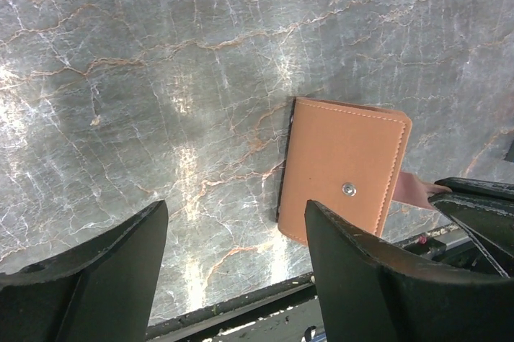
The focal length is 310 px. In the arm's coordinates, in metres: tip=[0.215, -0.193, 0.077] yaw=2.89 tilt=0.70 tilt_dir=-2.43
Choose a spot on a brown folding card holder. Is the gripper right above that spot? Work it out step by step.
Brown folding card holder: at (348, 137)
Where the gripper would land: (191, 168)
Error right in the image ≈ 0.088 m
Error up in the image ≈ 0.022 m
Image right, in the arm's axes = (cos(yaw), sin(yaw)) = (cos(2.89), sin(2.89)) = (-0.969, 0.249)
Image up, in the arm's axes = (-sin(yaw), cos(yaw)) = (-0.249, -0.969)
Move = error right · image right + error up · image up = 0.088 · (-0.969, 0.249) + 0.022 · (-0.249, -0.969) = (-0.091, 0.001) m
Goal = tip + move = (0.215, -0.193) + (-0.091, 0.001) = (0.124, -0.192) m
Length of the move = √((-0.091)² + 0.001²) = 0.091 m
Lined up (within 0.02 m)? 0.091 ≥ 0.02, so no
